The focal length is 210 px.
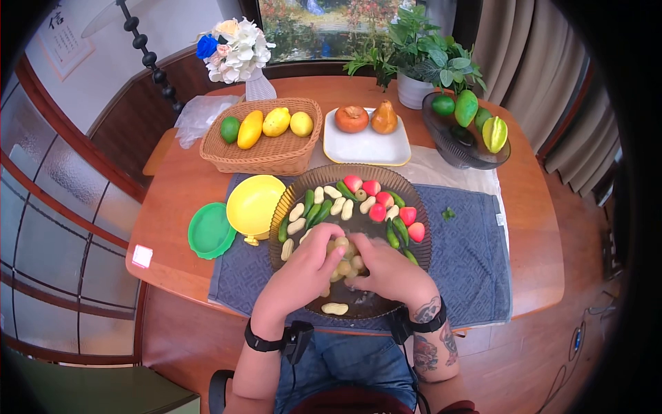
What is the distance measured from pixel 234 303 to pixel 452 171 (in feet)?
1.924

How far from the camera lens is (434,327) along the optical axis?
223 millimetres

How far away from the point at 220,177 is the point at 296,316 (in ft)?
1.254

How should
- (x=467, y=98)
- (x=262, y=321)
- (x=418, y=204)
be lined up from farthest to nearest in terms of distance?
(x=467, y=98) → (x=418, y=204) → (x=262, y=321)

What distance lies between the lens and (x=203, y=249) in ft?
1.405

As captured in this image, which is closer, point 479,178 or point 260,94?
point 479,178

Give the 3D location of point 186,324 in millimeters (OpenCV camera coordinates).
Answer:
(-755, 689, 1046)

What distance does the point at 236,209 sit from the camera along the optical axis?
1.343 feet

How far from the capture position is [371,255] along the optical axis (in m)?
0.293

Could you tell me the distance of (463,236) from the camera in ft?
1.185

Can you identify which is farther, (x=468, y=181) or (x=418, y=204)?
(x=468, y=181)

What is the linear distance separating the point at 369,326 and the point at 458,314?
191 mm

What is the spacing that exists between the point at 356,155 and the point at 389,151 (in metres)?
0.081

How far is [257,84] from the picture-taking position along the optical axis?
0.558 metres

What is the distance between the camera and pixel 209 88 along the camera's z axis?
93.8 cm

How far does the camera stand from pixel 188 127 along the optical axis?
0.574 meters

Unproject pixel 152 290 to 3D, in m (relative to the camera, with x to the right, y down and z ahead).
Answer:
(-1.031, 0.510, 1.079)

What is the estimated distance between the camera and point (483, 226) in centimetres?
35.7

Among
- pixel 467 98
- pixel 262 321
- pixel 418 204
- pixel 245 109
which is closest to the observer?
pixel 262 321

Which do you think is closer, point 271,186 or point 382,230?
point 382,230

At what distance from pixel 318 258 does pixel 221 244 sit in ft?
0.832

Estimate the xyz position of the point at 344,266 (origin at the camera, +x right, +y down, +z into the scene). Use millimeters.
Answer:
(57, 75, 301)

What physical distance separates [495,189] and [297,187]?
1.677 ft
